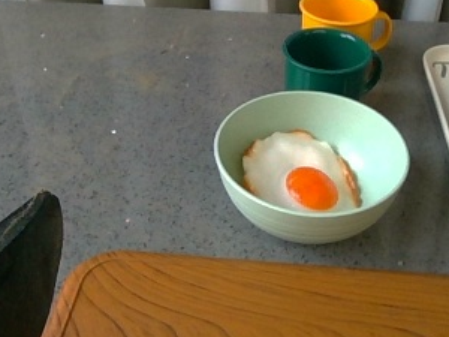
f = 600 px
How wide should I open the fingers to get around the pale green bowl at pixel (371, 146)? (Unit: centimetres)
about 12.3 centimetres
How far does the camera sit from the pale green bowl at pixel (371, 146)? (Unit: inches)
about 17.0 inches
